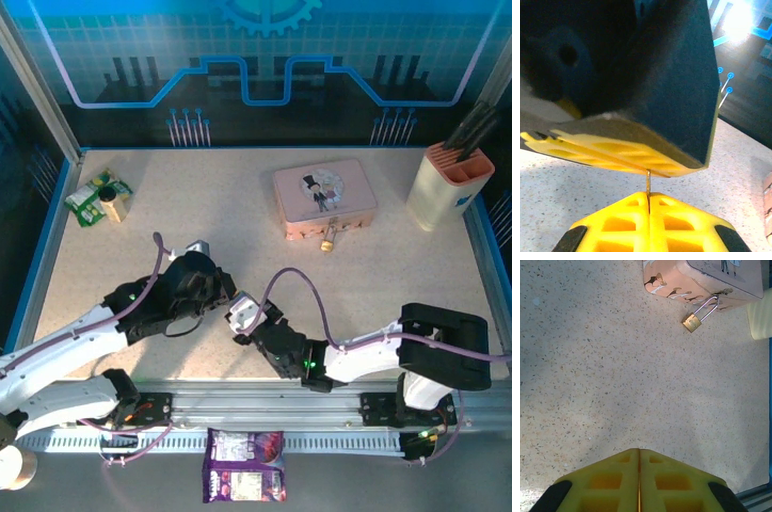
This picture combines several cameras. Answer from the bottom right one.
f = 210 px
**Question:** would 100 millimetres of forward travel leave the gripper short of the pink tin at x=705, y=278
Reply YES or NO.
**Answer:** YES.

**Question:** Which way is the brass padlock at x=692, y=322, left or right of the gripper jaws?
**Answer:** right

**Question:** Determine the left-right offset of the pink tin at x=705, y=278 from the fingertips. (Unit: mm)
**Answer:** 95 right

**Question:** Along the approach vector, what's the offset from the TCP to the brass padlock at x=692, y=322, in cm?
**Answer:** 32.1

